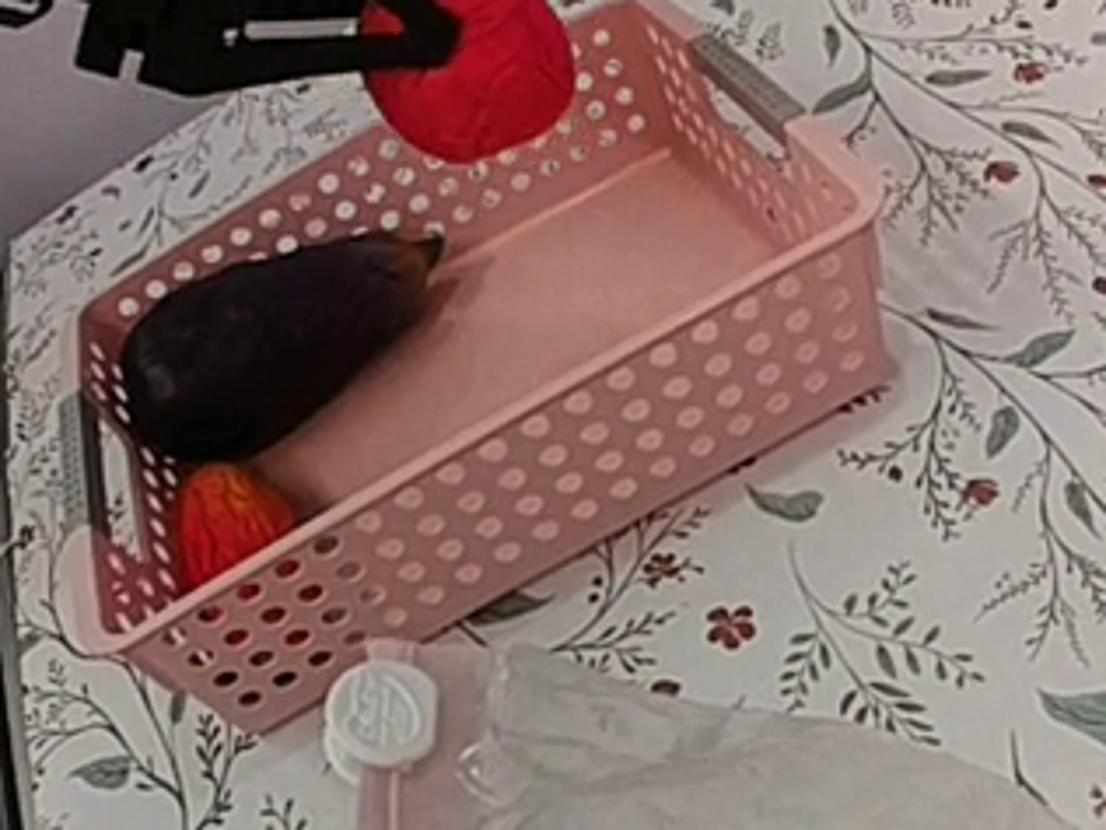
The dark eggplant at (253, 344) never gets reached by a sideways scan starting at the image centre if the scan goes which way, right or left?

right

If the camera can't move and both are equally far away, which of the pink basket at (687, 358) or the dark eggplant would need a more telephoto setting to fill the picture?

the dark eggplant

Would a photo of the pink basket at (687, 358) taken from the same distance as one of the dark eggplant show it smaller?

no

